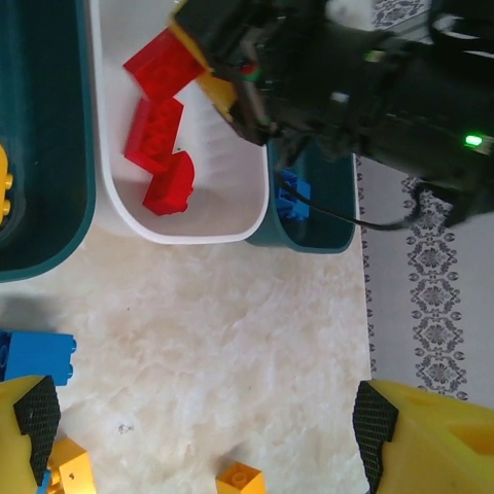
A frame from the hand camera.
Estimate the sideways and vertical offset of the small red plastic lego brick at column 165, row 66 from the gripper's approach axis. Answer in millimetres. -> Left 26 mm, then up 65 mm.
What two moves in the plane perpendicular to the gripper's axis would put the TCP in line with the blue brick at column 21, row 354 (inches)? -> Left 4 in, then down 3 in.
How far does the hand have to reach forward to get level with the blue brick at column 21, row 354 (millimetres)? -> 114 mm.
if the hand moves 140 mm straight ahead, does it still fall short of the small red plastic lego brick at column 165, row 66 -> Yes.
